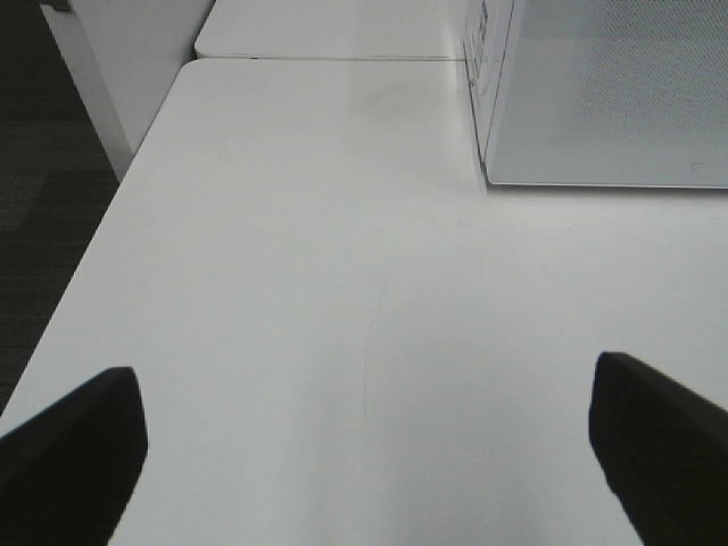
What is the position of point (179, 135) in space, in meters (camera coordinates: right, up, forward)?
(-0.180, 0.111, 0.556)

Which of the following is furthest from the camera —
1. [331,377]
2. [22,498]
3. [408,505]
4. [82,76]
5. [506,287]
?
[82,76]

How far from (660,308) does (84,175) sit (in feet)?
4.720

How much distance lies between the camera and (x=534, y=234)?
460 mm

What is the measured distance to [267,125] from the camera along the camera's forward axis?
0.564 metres

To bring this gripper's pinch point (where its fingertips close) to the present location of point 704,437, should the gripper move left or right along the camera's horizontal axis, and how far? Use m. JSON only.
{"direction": "right", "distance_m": 0.052}

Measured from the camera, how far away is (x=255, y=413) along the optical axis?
36.7 cm

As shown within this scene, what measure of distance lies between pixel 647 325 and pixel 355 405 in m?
0.216

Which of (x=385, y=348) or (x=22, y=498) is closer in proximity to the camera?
(x=22, y=498)

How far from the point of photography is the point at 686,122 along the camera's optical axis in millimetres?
431

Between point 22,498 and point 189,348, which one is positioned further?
point 189,348

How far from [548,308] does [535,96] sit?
156 mm

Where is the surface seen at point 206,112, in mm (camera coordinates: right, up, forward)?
(-160, 141, 581)

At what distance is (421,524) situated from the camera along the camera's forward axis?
0.322 metres

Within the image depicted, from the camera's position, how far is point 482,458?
1.134ft

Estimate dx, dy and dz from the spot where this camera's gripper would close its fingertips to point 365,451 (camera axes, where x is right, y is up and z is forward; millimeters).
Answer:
(2, -94, 229)

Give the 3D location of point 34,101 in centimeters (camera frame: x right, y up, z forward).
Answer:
(-98.1, 43.9, 170.0)

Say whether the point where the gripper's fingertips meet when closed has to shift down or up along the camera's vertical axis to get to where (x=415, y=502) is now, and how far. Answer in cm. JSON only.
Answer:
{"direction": "down", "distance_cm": 11.6}

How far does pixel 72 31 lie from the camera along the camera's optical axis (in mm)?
464

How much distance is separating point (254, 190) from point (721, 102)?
14.79 inches

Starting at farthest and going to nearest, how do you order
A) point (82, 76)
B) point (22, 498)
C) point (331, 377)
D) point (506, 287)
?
point (82, 76), point (506, 287), point (331, 377), point (22, 498)

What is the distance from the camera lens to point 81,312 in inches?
16.62

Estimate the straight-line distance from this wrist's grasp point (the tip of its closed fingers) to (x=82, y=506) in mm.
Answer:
55

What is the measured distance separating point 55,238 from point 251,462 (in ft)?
3.925

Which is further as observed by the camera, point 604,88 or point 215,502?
point 604,88

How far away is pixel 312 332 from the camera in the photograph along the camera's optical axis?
0.406 metres

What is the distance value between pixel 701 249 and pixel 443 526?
0.299 m
